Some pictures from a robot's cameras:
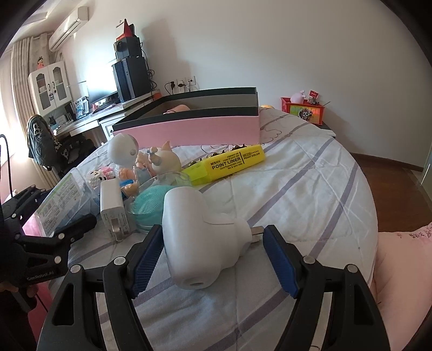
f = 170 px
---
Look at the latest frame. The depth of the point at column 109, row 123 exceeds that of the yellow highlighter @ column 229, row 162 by 839 mm.
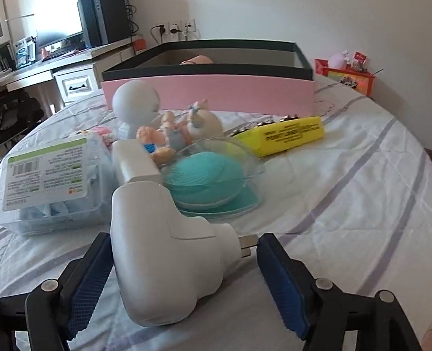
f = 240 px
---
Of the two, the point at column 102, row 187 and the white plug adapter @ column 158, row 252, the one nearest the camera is the white plug adapter @ column 158, row 252.
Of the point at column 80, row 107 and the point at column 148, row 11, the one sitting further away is the point at column 148, row 11.
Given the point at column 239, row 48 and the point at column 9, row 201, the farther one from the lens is the point at column 239, row 48.
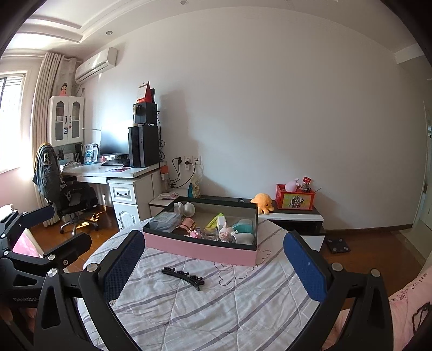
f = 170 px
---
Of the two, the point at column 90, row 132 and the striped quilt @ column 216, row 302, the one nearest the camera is the striped quilt @ column 216, row 302.
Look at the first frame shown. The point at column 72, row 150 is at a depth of 1297 mm.
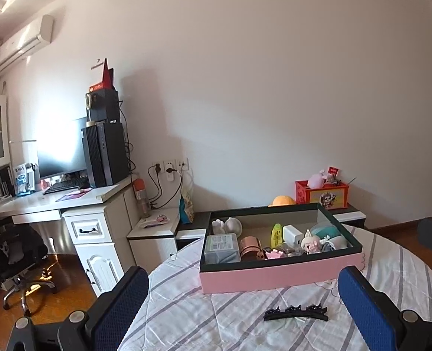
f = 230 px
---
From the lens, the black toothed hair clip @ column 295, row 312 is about 261 mm away.
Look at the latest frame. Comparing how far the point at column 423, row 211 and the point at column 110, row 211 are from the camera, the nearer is the point at column 110, row 211.
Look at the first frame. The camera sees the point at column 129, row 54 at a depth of 889 mm.
